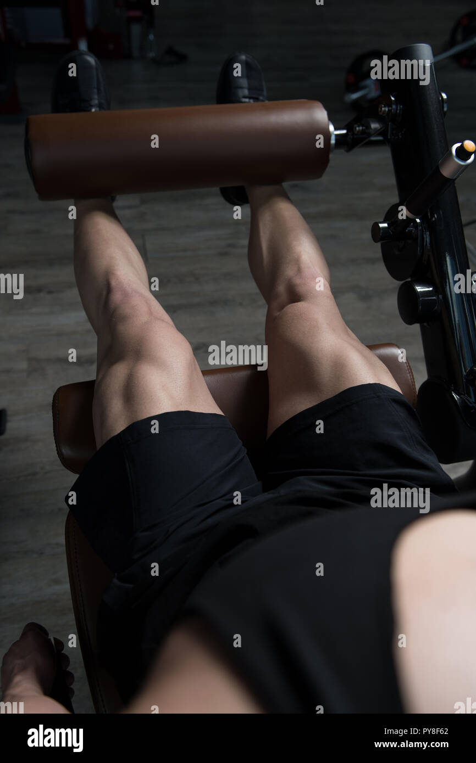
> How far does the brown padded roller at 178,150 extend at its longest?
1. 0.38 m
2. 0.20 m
1
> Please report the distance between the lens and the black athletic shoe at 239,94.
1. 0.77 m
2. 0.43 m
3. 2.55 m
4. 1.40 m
4
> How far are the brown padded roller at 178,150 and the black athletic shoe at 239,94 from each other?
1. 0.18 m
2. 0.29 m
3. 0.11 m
2
